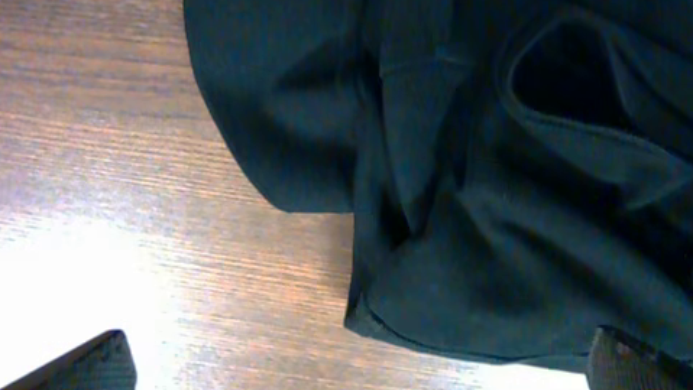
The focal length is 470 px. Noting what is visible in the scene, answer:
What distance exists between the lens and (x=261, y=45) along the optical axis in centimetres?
16.8

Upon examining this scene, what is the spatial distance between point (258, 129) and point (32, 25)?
10.3cm

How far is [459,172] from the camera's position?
15.8cm

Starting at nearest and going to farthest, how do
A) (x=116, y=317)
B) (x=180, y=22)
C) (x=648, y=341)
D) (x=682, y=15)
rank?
(x=682, y=15) < (x=648, y=341) < (x=180, y=22) < (x=116, y=317)

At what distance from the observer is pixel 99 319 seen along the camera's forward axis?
0.723 ft

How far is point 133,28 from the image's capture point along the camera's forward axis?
0.19 m

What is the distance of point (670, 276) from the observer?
15.8 cm

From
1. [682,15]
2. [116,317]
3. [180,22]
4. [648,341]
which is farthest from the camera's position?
[116,317]

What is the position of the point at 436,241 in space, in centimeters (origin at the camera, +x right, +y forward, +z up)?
(3.1, 15.9, -1.6)

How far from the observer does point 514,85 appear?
0.447 ft

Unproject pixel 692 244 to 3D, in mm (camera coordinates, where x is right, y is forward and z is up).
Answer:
(122, 161, -18)

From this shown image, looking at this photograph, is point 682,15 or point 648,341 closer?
point 682,15

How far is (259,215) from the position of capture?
202 mm

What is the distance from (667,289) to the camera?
157 millimetres

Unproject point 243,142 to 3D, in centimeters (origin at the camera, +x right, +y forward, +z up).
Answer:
(-3.9, 18.0, 2.0)

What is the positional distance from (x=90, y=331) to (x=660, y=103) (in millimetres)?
248

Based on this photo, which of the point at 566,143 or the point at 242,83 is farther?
the point at 242,83

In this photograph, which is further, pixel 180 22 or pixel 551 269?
pixel 180 22

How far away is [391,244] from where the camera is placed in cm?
17.5

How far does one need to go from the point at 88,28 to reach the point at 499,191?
17.0 centimetres

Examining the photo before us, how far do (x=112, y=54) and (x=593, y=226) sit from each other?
0.19 m

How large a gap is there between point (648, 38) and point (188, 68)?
0.17 m

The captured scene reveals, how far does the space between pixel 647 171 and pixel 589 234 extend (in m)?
0.03
